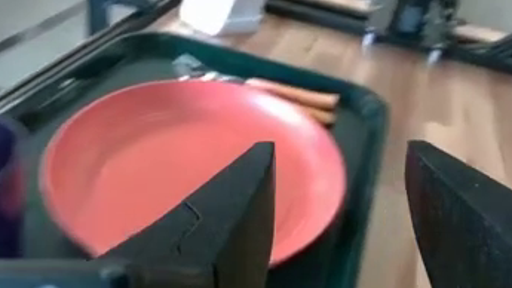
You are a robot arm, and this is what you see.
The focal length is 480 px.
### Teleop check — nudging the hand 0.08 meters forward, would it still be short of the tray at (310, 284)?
Yes.

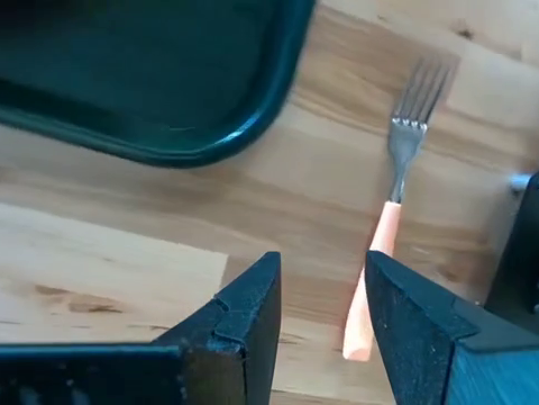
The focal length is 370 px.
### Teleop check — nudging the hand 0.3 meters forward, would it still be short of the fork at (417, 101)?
No.

